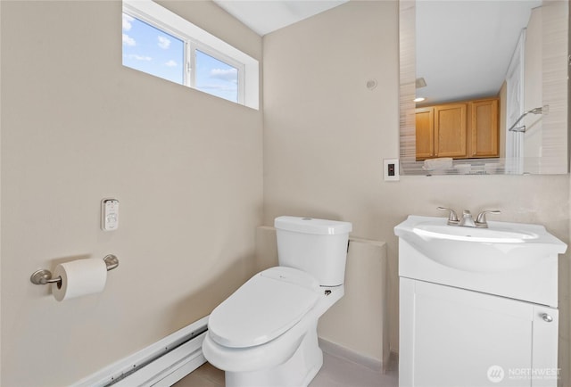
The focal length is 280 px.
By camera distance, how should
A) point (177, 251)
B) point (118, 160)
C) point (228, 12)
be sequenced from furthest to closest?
point (228, 12), point (177, 251), point (118, 160)

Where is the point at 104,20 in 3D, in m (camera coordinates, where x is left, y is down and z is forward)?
(0.78, -0.75, 1.19)

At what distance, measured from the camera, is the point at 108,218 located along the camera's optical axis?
1.18 metres

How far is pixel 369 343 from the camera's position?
151 cm

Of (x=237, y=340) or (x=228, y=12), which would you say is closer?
(x=237, y=340)

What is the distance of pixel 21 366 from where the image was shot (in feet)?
3.24

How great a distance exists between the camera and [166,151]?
1403mm

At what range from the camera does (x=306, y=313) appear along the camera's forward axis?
121 centimetres

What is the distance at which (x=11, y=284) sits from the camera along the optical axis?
96cm

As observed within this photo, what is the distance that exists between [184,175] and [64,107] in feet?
1.87

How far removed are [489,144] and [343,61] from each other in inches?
35.3

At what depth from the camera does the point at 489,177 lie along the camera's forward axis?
128 cm

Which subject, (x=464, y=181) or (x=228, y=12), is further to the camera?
(x=228, y=12)

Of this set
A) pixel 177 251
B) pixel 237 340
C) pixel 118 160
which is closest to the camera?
pixel 237 340

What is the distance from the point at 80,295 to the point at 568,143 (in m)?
1.98

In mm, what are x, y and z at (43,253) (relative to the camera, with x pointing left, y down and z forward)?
(903, 225, 1032)

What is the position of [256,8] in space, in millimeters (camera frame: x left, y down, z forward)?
(178, -1138, 1701)

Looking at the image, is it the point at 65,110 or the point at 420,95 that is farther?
the point at 420,95

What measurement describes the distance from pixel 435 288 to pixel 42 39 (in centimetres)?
178

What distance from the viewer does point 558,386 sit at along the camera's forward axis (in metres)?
1.19

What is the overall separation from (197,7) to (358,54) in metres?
0.95

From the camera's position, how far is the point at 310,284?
4.52 ft

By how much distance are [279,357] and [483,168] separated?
122 centimetres
